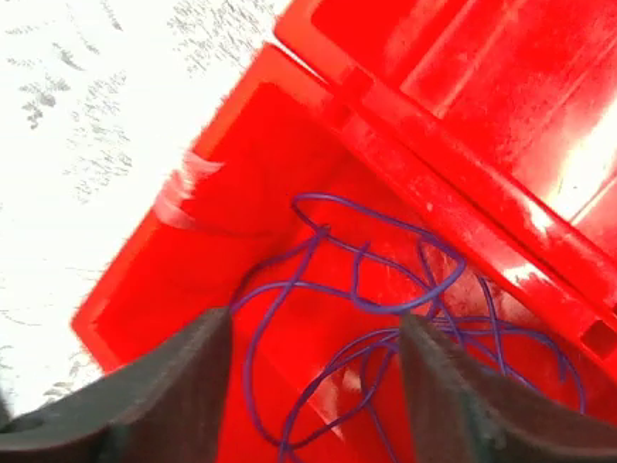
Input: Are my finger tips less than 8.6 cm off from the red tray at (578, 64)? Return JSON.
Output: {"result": false}
